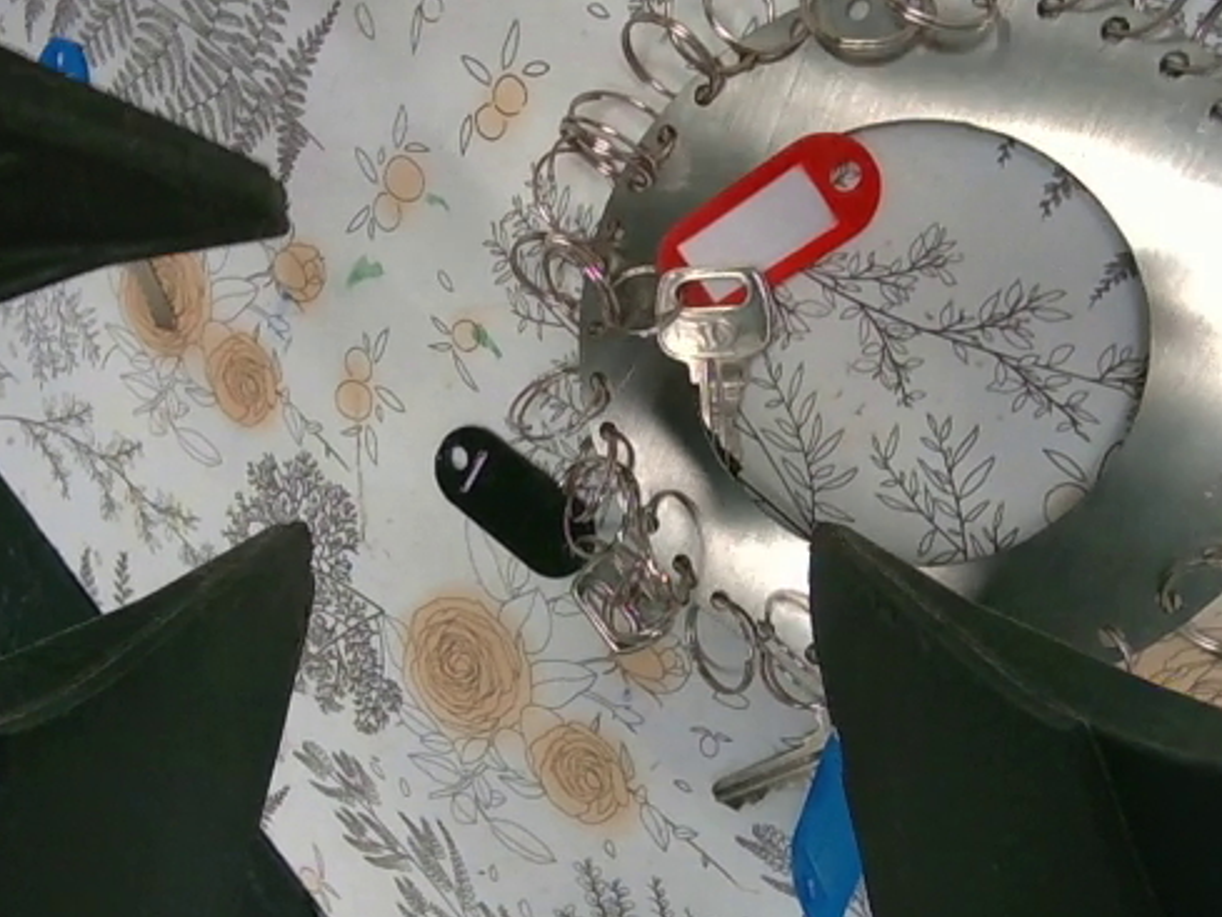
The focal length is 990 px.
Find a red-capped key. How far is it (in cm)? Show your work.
Position in the image: (810, 198)
Edges: (714, 266), (871, 155)
Apparent size = sqrt((871 - 714)^2 + (266 - 155)^2) = 192 px
True size ≈ 3.7 cm
Distance from the camera = focal length * true size / apparent size = 990 * 3.7 / 192 = 19.1 cm
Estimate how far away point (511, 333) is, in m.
0.240
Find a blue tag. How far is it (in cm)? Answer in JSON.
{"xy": [828, 868], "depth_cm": 20.5}
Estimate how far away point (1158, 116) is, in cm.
16.8
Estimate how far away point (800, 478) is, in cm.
20.9
